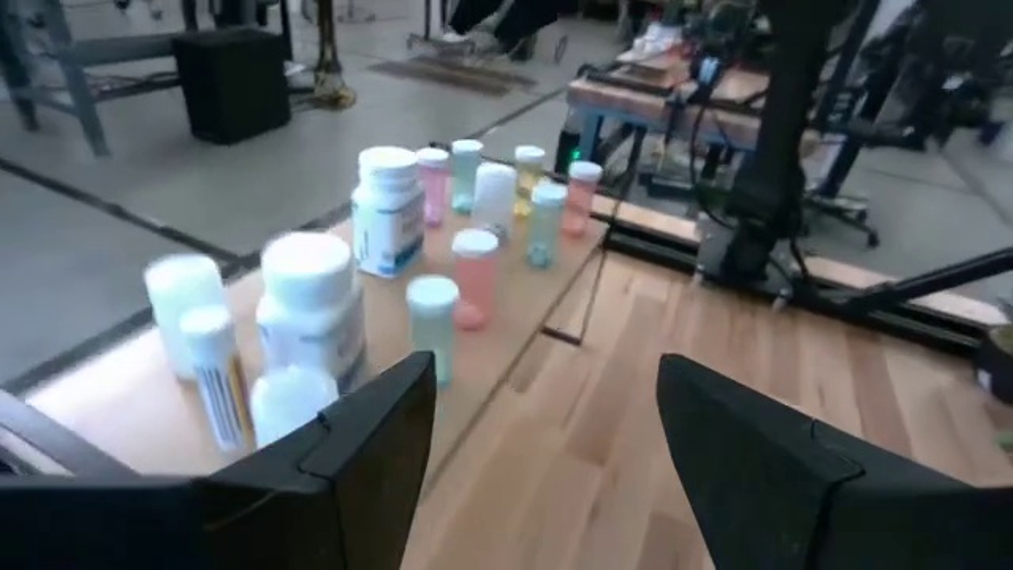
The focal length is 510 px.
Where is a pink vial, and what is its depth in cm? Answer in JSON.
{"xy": [477, 243], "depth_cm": 30.5}
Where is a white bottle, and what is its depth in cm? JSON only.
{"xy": [388, 197], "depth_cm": 33.9}
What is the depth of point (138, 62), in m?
3.265
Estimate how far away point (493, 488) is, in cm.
40.6
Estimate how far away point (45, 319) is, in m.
1.664
